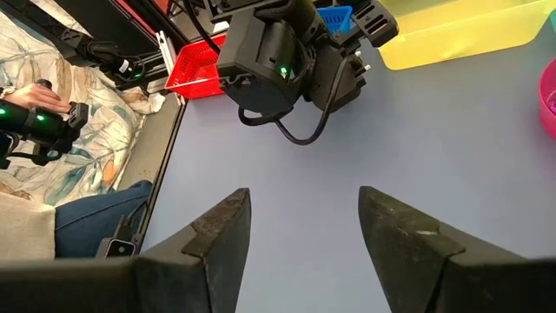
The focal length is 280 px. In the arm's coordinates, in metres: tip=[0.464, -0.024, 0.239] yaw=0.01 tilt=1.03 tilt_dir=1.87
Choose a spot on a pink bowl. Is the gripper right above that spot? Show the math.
Pink bowl: pixel (547, 82)
Where the gripper would land: (389, 291)
Offset right in the image ≈ 0.193 m
Offset up in the image ≈ 0.168 m
Image right, in the arm's axes = (cos(yaw), sin(yaw)) = (cos(0.01), sin(0.01)) = (1.000, 0.010)
Image up, in the arm's axes = (-sin(yaw), cos(yaw)) = (-0.010, 1.000)
Move = offset right × image right + offset up × image up = 0.193 × (1.000, 0.010) + 0.168 × (-0.010, 1.000) = (0.191, 0.170) m
Target = tip + move = (0.464, -0.024) + (0.191, 0.170) = (0.655, 0.146) m
Length of the move = √(0.191² + 0.170²) = 0.256 m
Lined up (within 0.02 m)? 0.256 ≥ 0.02, so no
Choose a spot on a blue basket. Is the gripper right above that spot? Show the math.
Blue basket: pixel (334, 14)
Where the gripper would land: (389, 291)
Offset right in the image ≈ 0.013 m (as if seen from straight overhead; perspective puts the point's pixel left of the landing spot)
Offset up in the image ≈ 0.385 m
Image right, in the arm's axes = (cos(yaw), sin(yaw)) = (cos(0.01), sin(0.01)) = (1.000, 0.010)
Image up, in the arm's axes = (-sin(yaw), cos(yaw)) = (-0.010, 1.000)
Move = offset right × image right + offset up × image up = 0.013 × (1.000, 0.010) + 0.385 × (-0.010, 1.000) = (0.009, 0.385) m
Target = tip + move = (0.464, -0.024) + (0.009, 0.385) = (0.473, 0.361) m
Length of the move = √(0.009² + 0.385²) = 0.385 m
Lined up (within 0.02 m)? 0.385 ≥ 0.02, so no
